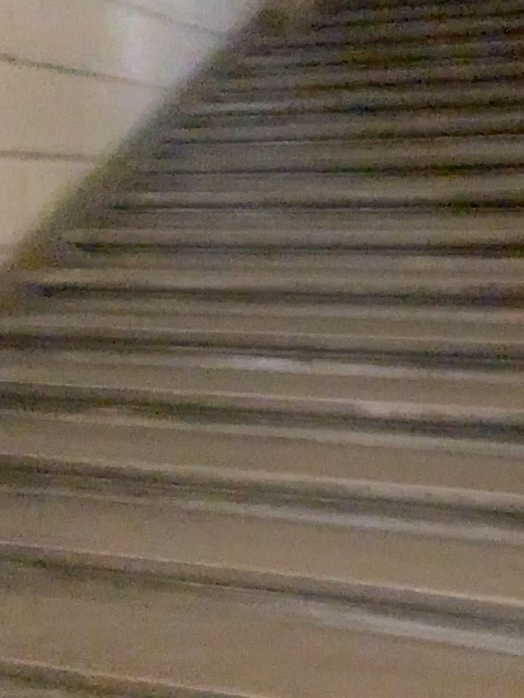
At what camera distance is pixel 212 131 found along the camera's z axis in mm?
4953

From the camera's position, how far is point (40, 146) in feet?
13.8

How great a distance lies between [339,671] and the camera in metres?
2.23

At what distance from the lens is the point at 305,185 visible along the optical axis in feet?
14.0

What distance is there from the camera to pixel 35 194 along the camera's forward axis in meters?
4.17

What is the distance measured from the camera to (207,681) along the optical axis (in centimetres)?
225

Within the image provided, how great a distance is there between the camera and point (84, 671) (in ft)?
7.70

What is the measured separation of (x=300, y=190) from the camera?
13.9 ft
